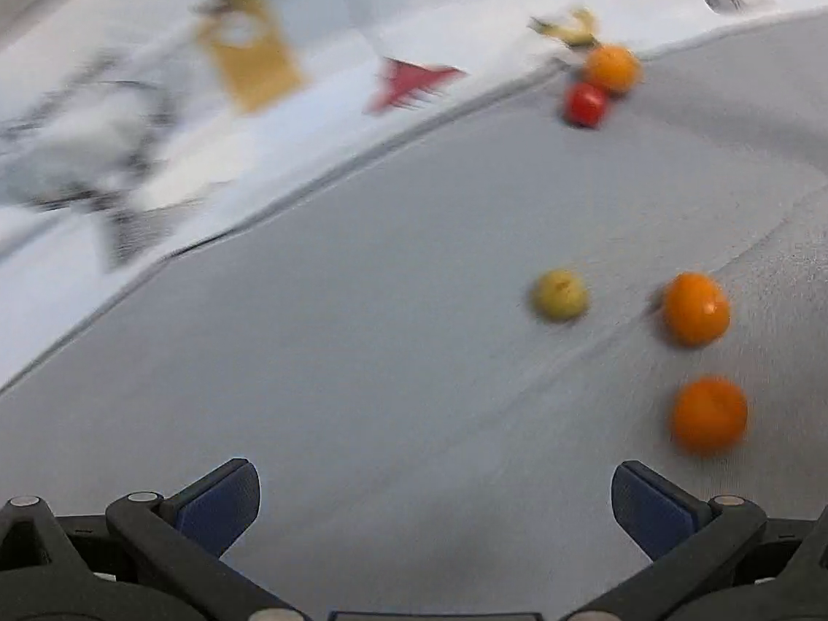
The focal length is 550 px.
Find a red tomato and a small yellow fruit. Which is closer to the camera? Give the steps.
Red tomato: pixel (586, 104), depth ≈ 33.8 cm
Small yellow fruit: pixel (557, 295), depth ≈ 27.2 cm
Depths: 27.2 < 33.8
Closer to the camera: small yellow fruit
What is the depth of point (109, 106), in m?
0.343
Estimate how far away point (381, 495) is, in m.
0.247
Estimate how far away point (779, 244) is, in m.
0.281
